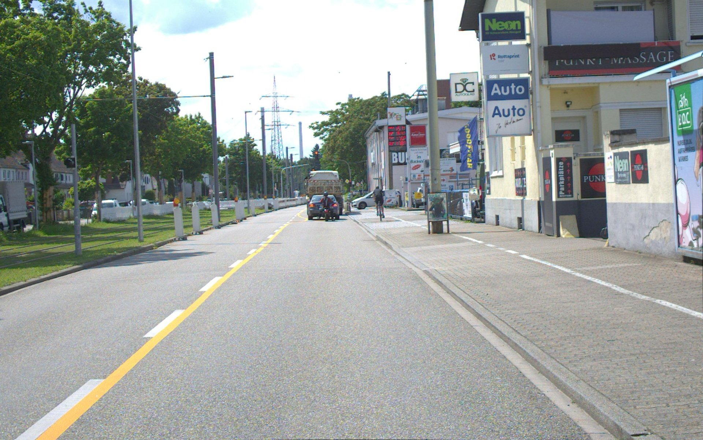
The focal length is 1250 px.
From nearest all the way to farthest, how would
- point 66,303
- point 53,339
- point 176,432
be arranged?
point 176,432, point 53,339, point 66,303

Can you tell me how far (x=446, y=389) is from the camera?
32.5 feet

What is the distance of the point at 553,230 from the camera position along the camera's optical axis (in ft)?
111

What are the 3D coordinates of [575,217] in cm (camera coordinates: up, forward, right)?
(-5, 3125, 565)

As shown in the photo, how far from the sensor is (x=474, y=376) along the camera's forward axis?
34.9 feet

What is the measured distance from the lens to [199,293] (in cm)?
1867

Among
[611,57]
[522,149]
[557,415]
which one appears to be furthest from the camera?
[522,149]

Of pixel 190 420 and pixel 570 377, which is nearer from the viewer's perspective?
pixel 190 420

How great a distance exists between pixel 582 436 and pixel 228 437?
89.4 inches

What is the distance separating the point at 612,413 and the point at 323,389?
7.85 feet

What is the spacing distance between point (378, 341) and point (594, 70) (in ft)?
73.9

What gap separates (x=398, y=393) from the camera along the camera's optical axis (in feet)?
31.9

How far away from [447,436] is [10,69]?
158ft

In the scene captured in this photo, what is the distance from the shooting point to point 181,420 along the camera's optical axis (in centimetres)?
850

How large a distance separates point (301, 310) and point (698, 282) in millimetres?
5434

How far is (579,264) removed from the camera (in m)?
21.6

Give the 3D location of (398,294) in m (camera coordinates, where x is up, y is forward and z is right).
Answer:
(-1.15, 18.35, 0.72)

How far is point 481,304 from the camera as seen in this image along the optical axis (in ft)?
52.9

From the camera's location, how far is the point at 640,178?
23.7 m

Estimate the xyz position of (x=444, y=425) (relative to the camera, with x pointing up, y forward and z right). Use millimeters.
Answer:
(-1395, 8386, 639)

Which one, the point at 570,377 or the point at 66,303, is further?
the point at 66,303

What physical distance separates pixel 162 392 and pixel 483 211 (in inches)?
1634

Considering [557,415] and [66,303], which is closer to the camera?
[557,415]
